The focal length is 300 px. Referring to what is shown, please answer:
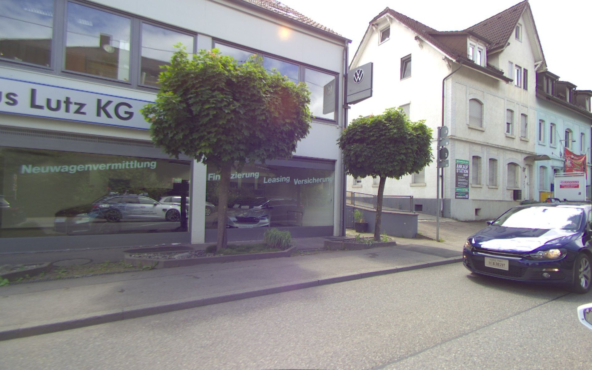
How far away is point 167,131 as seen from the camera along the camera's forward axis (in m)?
5.94

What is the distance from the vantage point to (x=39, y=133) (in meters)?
7.35

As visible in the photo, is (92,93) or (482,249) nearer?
(482,249)

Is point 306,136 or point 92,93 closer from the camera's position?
point 92,93

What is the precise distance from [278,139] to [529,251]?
4.92 m

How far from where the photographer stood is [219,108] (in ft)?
18.5

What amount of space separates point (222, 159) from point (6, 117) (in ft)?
16.9

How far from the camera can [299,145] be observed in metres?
10.9

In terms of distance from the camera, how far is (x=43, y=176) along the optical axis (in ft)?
39.2

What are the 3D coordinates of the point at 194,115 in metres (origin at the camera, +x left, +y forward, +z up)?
(2.02, 5.92, 1.34)

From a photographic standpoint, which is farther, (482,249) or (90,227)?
(90,227)

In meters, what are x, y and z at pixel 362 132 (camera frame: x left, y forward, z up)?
(-1.86, 8.76, 1.52)

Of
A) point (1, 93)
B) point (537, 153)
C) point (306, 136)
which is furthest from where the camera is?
point (537, 153)

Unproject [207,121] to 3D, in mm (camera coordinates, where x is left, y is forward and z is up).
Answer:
(1755, 5867, 1230)

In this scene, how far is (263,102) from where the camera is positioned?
238 inches

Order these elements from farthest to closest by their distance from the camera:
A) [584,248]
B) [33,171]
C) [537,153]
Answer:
[537,153] → [33,171] → [584,248]

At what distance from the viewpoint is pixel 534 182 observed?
67.1 ft

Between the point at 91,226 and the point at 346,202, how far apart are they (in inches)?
389

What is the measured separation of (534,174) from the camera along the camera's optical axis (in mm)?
20463

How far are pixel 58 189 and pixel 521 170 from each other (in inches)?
993

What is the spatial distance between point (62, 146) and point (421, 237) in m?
14.0

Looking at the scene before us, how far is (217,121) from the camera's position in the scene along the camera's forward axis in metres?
5.80

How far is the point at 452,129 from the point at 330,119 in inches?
312
